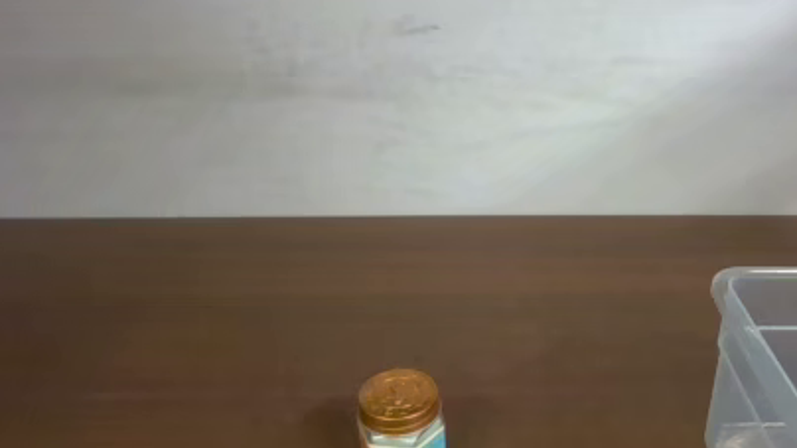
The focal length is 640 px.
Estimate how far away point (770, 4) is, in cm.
54.4
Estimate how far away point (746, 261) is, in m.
0.551
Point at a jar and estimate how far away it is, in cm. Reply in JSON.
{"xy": [399, 395], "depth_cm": 31.0}
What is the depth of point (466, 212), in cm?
63.0
